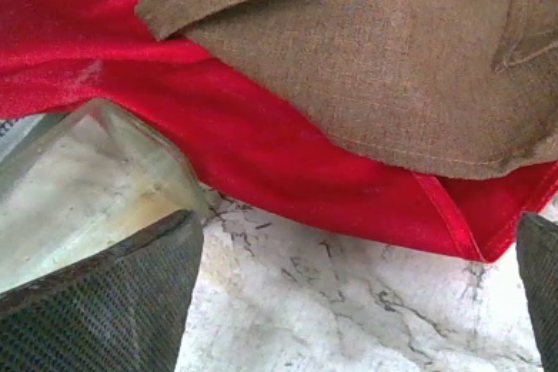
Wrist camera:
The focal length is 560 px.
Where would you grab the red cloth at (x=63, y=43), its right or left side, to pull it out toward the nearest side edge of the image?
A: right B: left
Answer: B
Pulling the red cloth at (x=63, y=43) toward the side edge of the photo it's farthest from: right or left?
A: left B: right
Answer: B
